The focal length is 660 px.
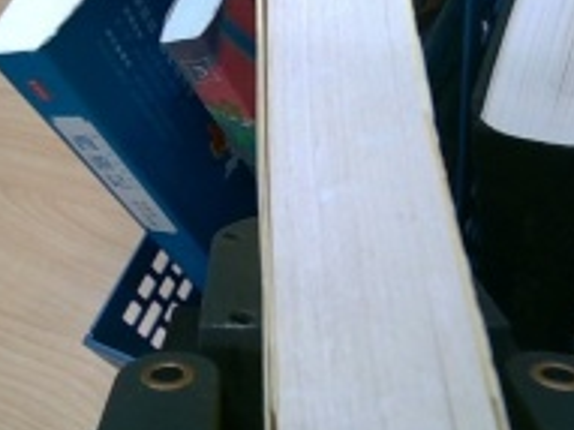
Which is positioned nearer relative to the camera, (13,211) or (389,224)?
(389,224)

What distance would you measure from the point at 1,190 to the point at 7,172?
20 millimetres

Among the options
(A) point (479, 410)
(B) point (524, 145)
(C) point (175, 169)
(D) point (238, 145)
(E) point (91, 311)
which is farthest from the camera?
(E) point (91, 311)

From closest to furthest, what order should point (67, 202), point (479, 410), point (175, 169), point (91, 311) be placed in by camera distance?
point (479, 410) → point (175, 169) → point (91, 311) → point (67, 202)

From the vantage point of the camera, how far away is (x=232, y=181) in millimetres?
334

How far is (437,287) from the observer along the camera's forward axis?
7.3cm

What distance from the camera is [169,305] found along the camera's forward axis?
1.312ft

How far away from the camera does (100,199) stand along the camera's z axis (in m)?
0.516

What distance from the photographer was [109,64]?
0.246m

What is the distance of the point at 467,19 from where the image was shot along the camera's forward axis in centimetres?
24.4

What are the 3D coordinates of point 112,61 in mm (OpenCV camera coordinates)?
(-66, -58, 247)

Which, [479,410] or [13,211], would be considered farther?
[13,211]

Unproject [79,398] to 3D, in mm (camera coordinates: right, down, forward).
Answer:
(-137, 121, 425)

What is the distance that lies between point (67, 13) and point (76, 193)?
1.055 feet

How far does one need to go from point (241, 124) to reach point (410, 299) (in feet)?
0.549

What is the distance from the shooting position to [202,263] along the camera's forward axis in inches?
13.30

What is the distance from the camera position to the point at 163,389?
0.072 m

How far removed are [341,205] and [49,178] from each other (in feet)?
1.675

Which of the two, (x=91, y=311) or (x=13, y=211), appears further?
(x=13, y=211)

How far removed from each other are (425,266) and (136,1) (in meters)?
0.208

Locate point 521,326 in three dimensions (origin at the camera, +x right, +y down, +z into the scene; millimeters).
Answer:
(98, 47, 276)

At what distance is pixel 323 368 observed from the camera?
68 mm

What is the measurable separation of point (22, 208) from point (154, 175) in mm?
300
